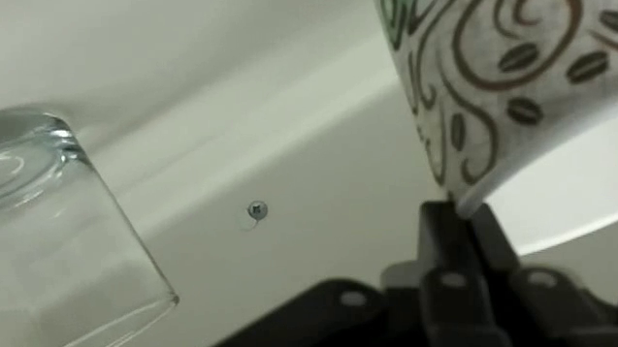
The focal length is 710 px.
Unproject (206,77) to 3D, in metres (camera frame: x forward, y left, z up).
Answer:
(0.316, 0.045, 0.043)

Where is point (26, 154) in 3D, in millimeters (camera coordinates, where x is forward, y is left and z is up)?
(251, 99, 7)

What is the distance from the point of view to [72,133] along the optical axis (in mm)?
274

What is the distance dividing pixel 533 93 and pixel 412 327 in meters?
0.051

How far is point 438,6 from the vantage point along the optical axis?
158 mm

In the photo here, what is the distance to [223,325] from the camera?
47.4cm

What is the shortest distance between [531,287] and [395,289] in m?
0.025

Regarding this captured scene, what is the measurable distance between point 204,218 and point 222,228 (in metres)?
0.014

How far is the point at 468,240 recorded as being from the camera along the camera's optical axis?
0.475 ft

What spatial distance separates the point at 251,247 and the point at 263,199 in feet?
0.110

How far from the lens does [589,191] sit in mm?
192

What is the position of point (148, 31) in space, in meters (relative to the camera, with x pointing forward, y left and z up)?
(0.249, 0.056, 0.049)

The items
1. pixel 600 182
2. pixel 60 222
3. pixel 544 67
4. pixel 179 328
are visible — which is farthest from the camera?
pixel 179 328

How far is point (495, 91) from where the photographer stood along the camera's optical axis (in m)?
0.142

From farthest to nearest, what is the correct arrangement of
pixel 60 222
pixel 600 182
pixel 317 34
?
pixel 317 34 > pixel 60 222 > pixel 600 182

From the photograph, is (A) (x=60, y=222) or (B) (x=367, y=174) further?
(B) (x=367, y=174)

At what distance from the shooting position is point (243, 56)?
0.318 m

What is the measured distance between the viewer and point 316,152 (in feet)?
1.578

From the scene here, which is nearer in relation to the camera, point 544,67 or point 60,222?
point 544,67

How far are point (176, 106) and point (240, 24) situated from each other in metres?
0.063

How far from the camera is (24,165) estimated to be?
25.1 cm

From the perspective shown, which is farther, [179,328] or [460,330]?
[179,328]
